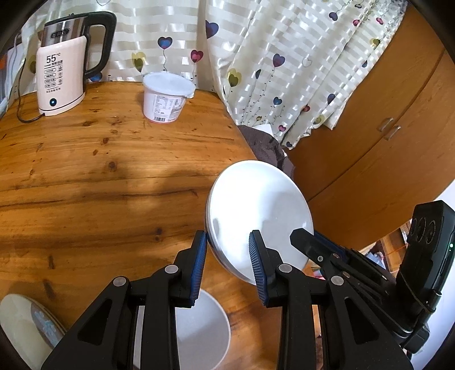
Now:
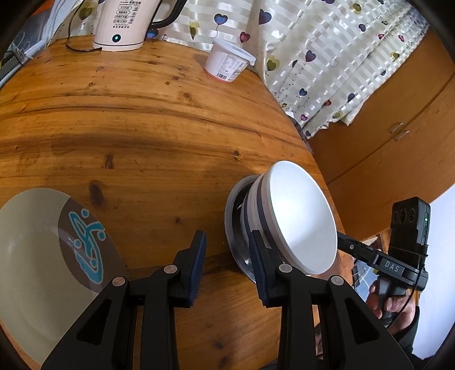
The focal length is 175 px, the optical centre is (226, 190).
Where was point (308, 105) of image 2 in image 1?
[284, 114]
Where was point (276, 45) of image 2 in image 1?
[231, 59]
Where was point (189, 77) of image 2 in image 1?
[121, 133]
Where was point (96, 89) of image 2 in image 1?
[35, 179]
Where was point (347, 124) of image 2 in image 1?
[331, 127]
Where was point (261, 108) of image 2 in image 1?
[209, 146]
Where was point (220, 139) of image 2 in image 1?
[142, 217]
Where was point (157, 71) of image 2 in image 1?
[88, 137]
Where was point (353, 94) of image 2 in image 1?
[333, 95]
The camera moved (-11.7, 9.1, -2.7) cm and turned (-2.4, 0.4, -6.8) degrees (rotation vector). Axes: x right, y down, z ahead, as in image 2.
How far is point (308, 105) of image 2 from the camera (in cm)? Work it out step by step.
Same point in image 1: (284, 114)
Lens distortion: too large to triangulate
Depth by eye ≈ 82.9 cm
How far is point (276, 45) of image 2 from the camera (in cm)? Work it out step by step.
Same point in image 1: (231, 59)
Lens distortion: too large to triangulate
Depth by eye ≈ 43.5 cm
